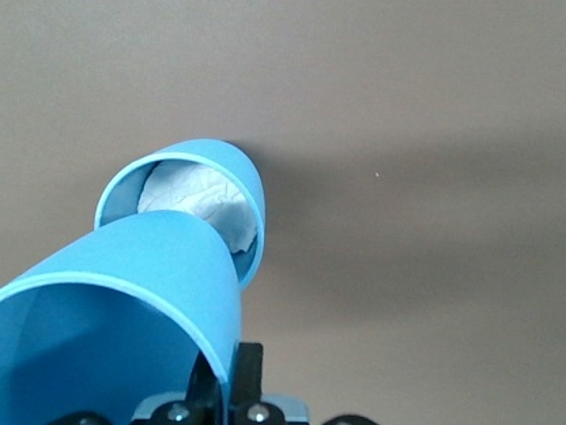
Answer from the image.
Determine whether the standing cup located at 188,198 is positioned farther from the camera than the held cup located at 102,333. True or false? true
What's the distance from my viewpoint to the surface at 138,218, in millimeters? roughly 177 millimetres
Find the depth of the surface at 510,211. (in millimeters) roughly 339 millimetres
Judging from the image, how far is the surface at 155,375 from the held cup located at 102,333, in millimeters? roughly 25 millimetres
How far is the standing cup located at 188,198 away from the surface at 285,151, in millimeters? roughly 69 millimetres
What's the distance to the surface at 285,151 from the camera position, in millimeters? roughly 333 millimetres
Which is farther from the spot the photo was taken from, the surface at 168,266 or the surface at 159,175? the surface at 159,175
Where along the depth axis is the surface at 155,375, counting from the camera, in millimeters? roughly 191 millimetres
